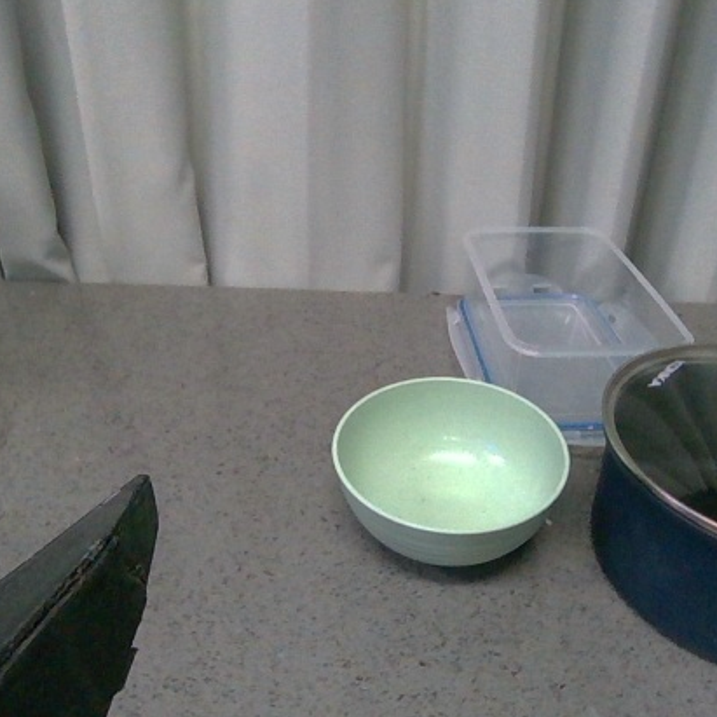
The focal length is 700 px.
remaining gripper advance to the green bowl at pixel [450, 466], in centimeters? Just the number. 27.2
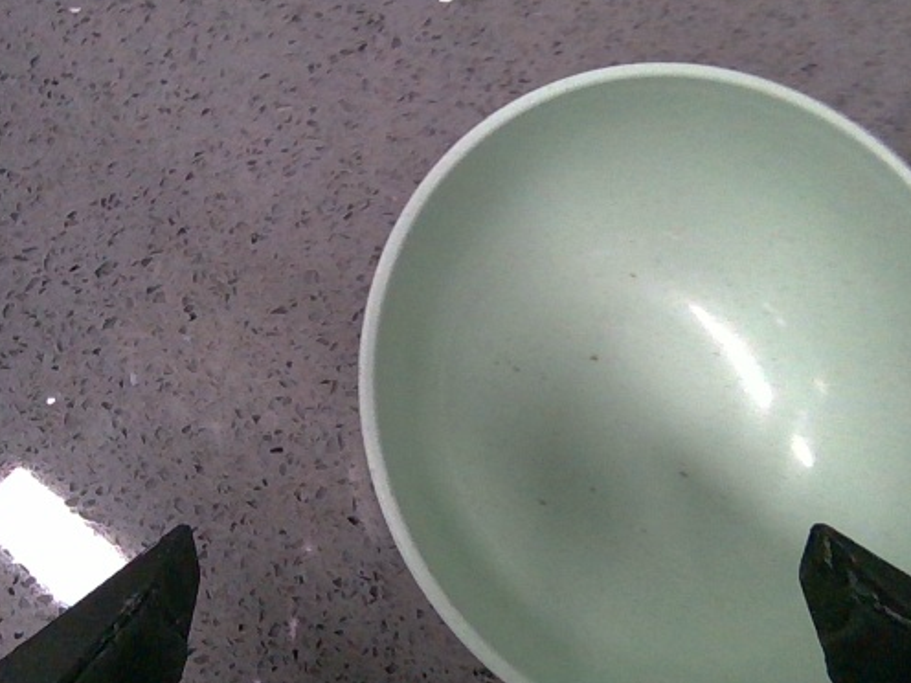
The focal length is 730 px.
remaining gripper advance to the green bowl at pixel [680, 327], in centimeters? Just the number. 9.4
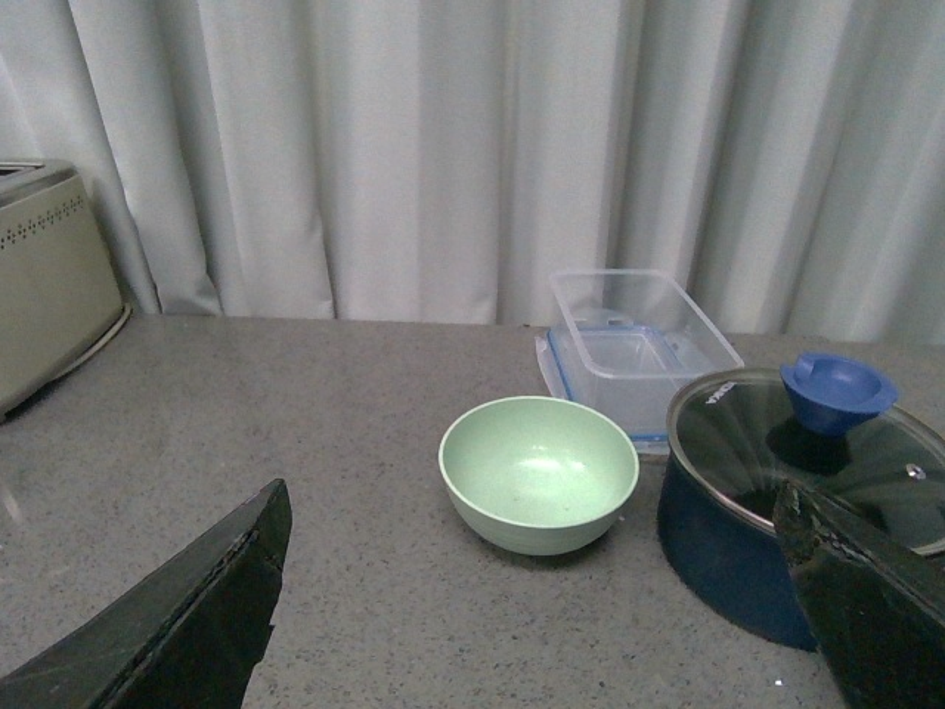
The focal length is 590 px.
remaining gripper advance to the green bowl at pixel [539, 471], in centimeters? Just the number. 27.4
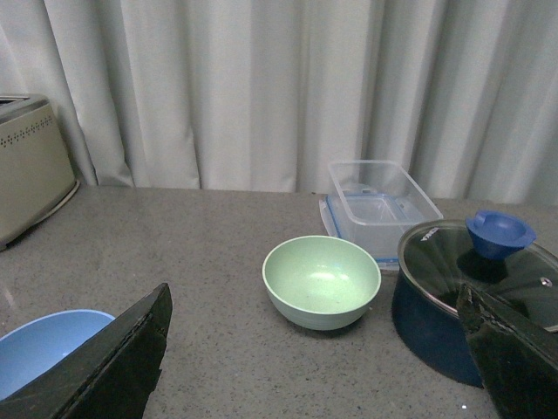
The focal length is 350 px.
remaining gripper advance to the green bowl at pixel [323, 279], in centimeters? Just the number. 27.1
